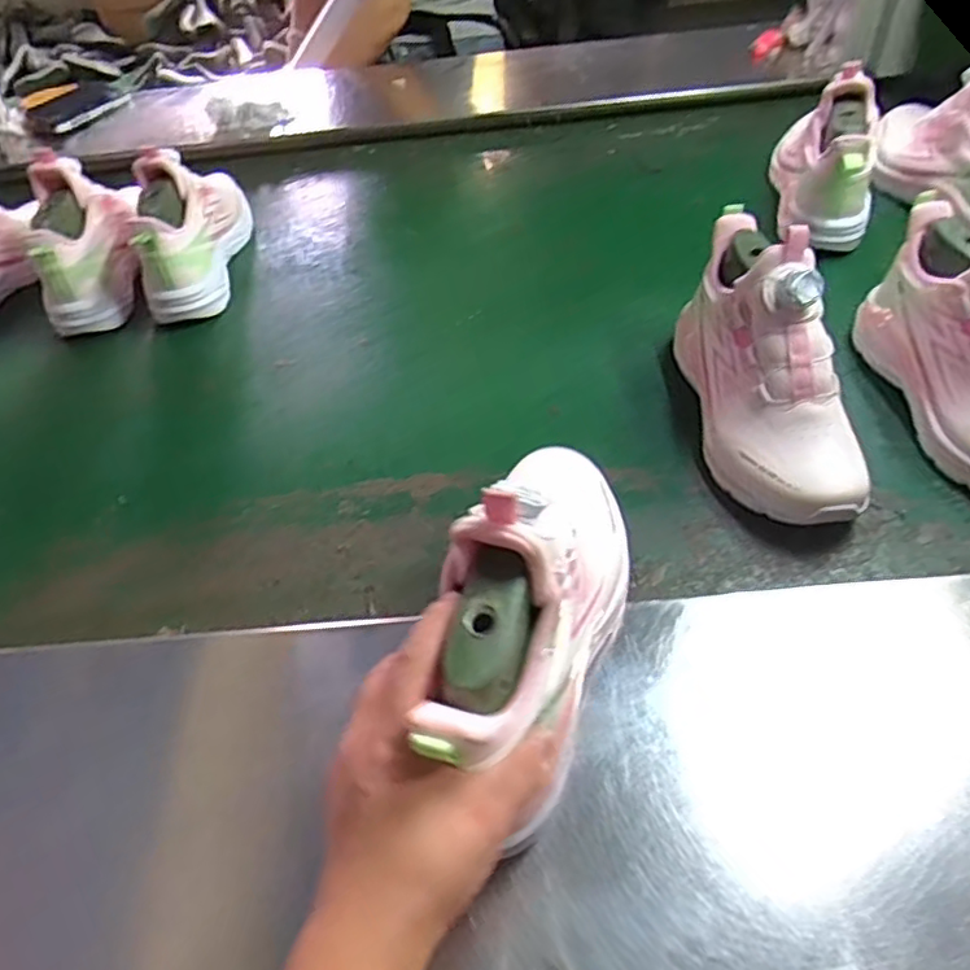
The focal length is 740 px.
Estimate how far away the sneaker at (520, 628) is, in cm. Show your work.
Opposite edges: (561, 447), (491, 766)
Actual size across the view ≈ 18.1 cm
Apparent size = sqrt((561 - 491)^2 + (766 - 447)^2) = 327 px
Depth = focal length * actual size / apparent size = 740 * 18.1 / 327 = 41.0 cm
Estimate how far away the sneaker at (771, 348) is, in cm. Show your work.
Opposite edges: (726, 210), (800, 525)
Actual size across the view ≈ 25.2 cm
Apparent size = sqrt((800 - 726)^2 + (525 - 210)^2) = 324 px
Depth = focal length * actual size / apparent size = 740 * 25.2 / 324 = 57.6 cm
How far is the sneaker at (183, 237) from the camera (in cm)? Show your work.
Opposite edges: (171, 149), (171, 324)
Actual size across the view ≈ 19.9 cm
Apparent size = 324 - 149 = 175 px
Depth = focal length * actual size / apparent size = 740 * 19.9 / 175 = 84.1 cm
